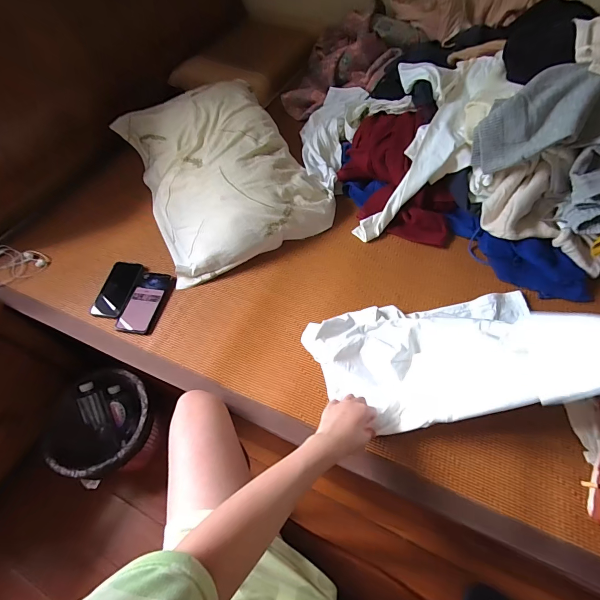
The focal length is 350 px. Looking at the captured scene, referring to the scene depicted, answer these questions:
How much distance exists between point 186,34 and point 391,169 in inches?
37.79

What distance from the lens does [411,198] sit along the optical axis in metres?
0.857

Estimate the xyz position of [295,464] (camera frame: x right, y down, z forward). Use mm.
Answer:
(-6, 207, 441)

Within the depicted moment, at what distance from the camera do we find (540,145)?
69.1cm

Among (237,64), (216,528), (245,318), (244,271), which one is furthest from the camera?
(237,64)

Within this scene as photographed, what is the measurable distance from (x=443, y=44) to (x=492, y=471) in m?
1.248

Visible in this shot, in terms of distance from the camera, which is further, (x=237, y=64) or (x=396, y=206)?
(x=237, y=64)

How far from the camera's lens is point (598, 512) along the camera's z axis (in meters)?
0.508

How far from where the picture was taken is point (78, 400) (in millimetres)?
916

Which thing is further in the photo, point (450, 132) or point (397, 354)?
point (450, 132)

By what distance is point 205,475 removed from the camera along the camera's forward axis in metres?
0.516

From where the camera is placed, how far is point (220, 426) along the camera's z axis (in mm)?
578

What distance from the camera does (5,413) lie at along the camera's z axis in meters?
0.877

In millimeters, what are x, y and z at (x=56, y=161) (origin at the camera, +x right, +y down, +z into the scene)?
(-733, -417, 1051)

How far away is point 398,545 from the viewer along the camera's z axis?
110.1 cm

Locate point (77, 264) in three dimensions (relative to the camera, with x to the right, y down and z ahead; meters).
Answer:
(-0.567, -0.089, 0.891)

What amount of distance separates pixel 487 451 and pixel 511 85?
2.563ft

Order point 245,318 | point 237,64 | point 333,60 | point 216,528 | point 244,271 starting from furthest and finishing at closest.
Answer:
point 237,64, point 333,60, point 244,271, point 245,318, point 216,528

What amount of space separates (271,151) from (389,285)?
0.511 meters

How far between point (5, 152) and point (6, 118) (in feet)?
0.301

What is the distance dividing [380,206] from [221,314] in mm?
478

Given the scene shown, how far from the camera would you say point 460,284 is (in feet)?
2.589
